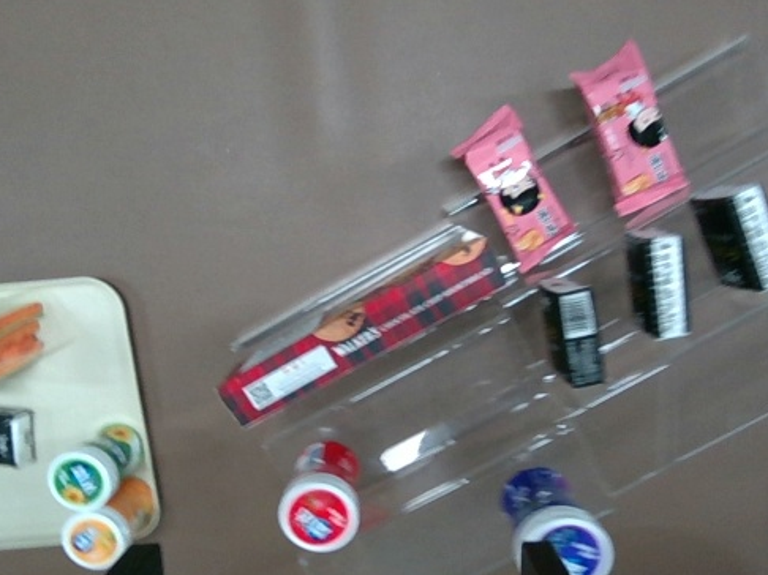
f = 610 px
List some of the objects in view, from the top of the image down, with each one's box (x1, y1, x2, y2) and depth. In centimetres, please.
- pink snack packet: [570, 39, 689, 216]; 47.5 cm
- pink snack packet: [450, 106, 577, 272]; 49.5 cm
- small black box: [626, 229, 691, 340]; 42.6 cm
- red plaid cookie box: [218, 237, 506, 427]; 46.4 cm
- small black box: [539, 278, 605, 387]; 43.1 cm

